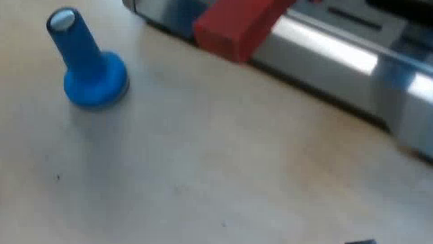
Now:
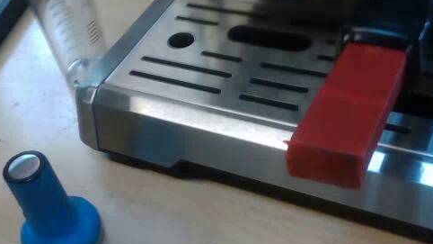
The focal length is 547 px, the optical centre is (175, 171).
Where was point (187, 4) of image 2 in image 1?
out of view
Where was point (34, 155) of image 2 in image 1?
[71, 11]
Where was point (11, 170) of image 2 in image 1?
[53, 22]
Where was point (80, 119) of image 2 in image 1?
out of view
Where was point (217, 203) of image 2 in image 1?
[224, 74]
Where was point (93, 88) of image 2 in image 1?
out of view
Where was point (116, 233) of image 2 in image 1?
[138, 88]
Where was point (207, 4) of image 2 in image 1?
out of view
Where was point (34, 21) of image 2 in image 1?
out of view
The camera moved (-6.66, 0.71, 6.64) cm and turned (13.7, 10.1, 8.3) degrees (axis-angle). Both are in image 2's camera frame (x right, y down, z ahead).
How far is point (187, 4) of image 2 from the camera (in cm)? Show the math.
In image 1: out of view, so can't triangulate
Depth by eye ≈ 40.1 cm
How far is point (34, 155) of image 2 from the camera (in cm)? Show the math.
In image 1: (71, 11)
Lens distortion: small
Corrected for the turn = (71, 11) rotated by (-13.7, -10.1, -8.3) degrees = (-41, 165)
Parallax in x = -41 - 34 = -75 px
Pixels from centre = -41 - 175 = -216 px
Depth = (focal length · move right - pixels from centre · move ahead) / parallax = (547 · (-6.66) - (-216) · 6.64) / (-75) = (-3643.02 - (-1434.24)) / (-75) = -2208.78 / (-75) = 29.5 cm
